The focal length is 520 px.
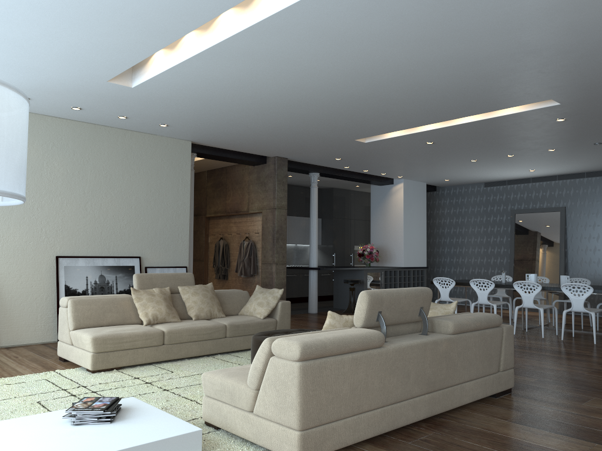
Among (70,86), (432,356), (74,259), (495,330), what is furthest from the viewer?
(74,259)

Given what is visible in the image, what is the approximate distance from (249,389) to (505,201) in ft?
34.5

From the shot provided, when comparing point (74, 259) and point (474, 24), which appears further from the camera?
point (74, 259)

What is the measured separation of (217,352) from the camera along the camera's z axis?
598 cm

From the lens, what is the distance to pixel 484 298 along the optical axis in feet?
27.6

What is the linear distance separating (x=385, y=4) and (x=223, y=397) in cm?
296

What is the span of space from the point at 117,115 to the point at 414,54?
4.09m

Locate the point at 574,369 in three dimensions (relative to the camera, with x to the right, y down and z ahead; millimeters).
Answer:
(2917, 1532, 5558)

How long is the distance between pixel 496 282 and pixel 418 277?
11.2 feet

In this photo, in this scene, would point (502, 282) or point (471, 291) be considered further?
point (471, 291)

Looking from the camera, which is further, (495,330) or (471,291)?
(471,291)

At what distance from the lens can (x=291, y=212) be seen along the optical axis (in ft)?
43.9

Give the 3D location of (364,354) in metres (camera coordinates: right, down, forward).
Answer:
(0.39, 0.80, 3.23)

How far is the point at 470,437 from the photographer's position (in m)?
3.41

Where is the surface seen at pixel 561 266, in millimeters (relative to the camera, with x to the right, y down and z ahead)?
(5549, 882, 11096)

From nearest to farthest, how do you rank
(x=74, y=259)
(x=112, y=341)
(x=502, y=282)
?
(x=112, y=341), (x=74, y=259), (x=502, y=282)

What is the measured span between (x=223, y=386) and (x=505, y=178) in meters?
10.2

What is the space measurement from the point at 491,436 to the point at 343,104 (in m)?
4.07

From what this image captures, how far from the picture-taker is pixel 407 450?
3.18 metres

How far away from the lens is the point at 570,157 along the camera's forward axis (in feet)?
30.9

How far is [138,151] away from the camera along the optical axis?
7.75 m

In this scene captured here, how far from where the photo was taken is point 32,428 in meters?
2.95

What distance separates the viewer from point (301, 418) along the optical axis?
286 centimetres
